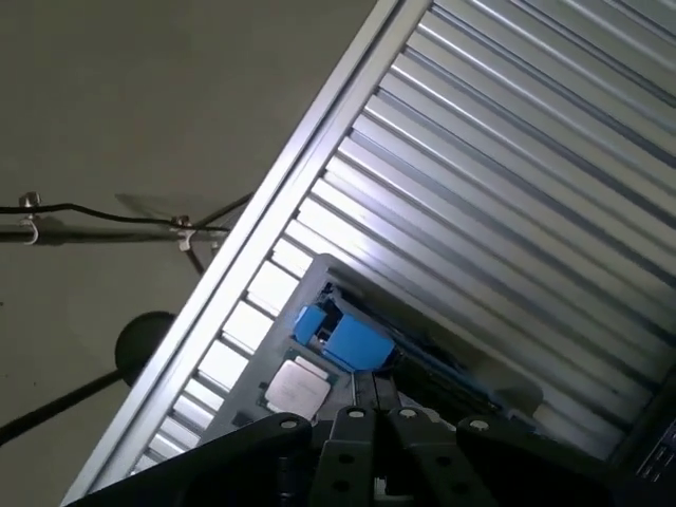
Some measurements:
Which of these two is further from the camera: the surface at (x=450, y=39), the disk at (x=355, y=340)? the surface at (x=450, y=39)
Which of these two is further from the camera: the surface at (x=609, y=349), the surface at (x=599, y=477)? the surface at (x=609, y=349)
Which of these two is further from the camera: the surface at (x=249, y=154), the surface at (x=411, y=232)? the surface at (x=249, y=154)
